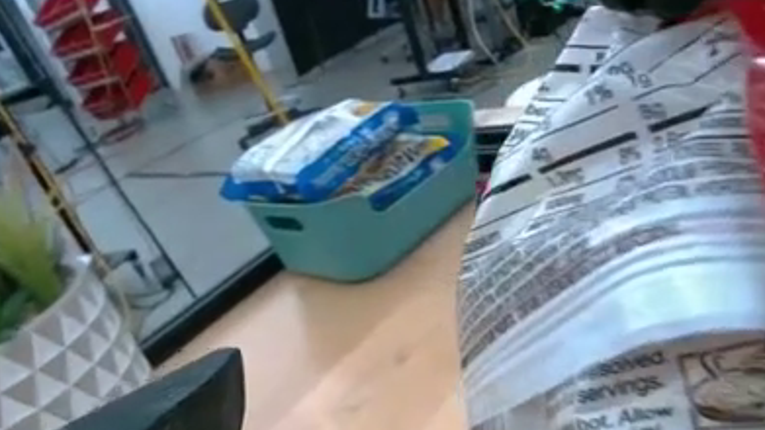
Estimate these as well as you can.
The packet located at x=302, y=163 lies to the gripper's left.
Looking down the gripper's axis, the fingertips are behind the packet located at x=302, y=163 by 37.1 centimetres.
